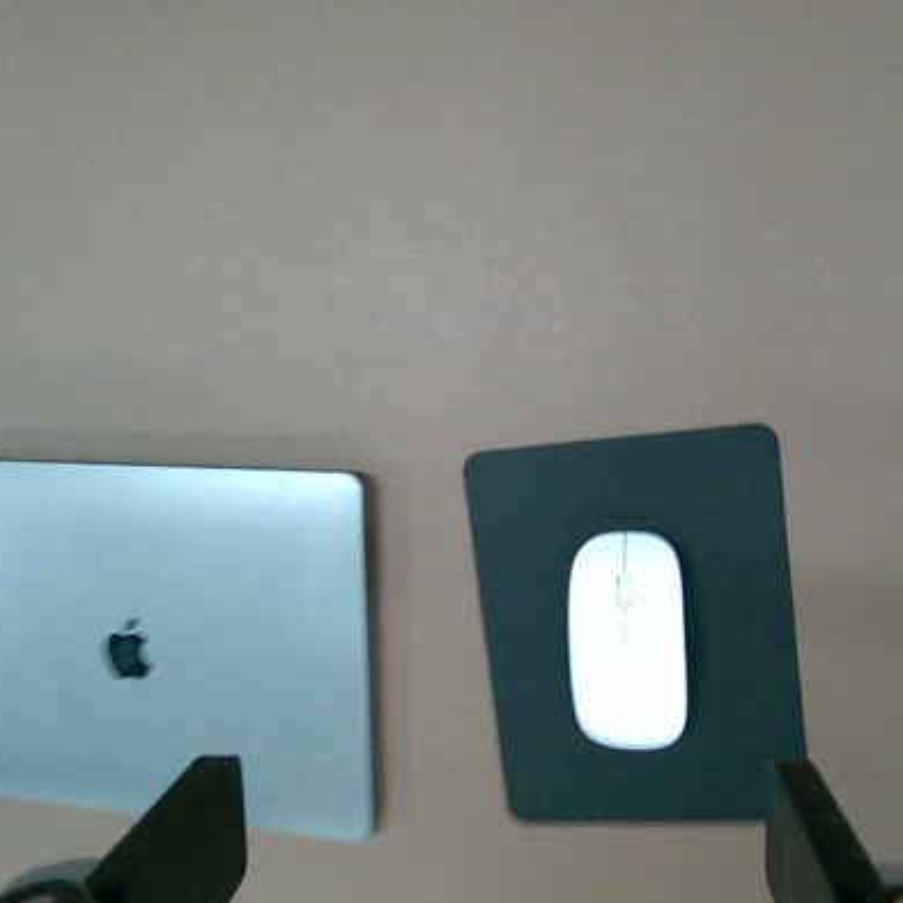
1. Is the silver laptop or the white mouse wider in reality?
the silver laptop
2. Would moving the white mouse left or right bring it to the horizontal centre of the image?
left
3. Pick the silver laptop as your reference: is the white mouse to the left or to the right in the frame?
right
